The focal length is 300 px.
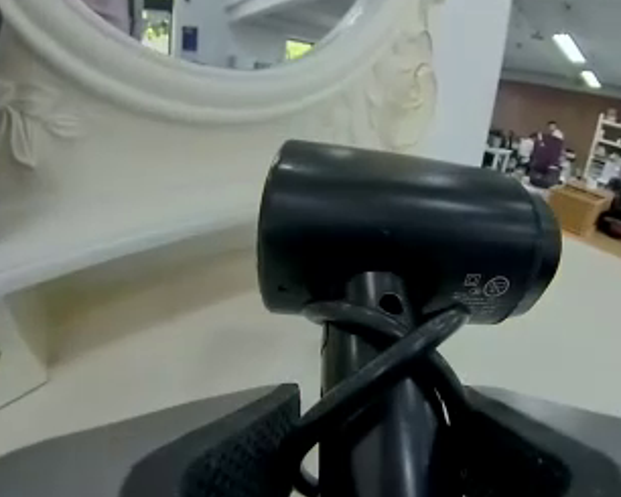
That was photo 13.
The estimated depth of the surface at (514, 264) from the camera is 11.0 cm.
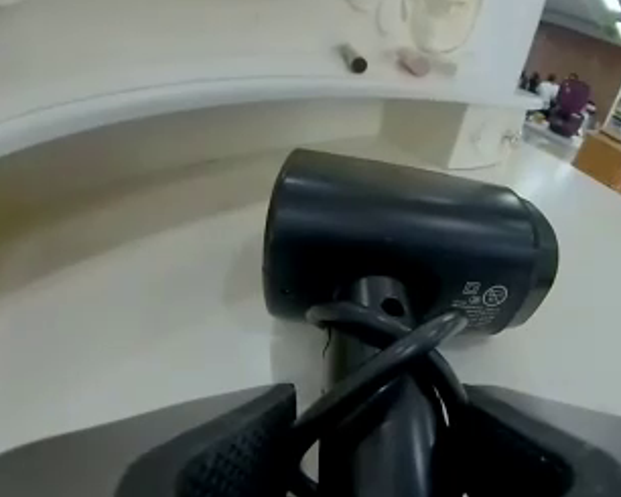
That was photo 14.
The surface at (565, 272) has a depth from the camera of 18.6 cm.
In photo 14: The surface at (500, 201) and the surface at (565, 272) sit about 14.0 cm from each other.
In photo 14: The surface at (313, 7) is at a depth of 22.3 cm.
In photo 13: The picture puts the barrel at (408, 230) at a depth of 11.2 cm.
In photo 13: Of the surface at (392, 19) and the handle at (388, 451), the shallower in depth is the handle at (388, 451).
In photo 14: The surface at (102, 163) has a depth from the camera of 20.6 cm.
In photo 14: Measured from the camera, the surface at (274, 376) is 12.7 cm away.
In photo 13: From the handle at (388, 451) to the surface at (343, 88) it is 36.0 cm.
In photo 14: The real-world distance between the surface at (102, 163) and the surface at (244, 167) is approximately 10.9 cm.
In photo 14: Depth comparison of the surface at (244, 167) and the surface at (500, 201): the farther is the surface at (244, 167).
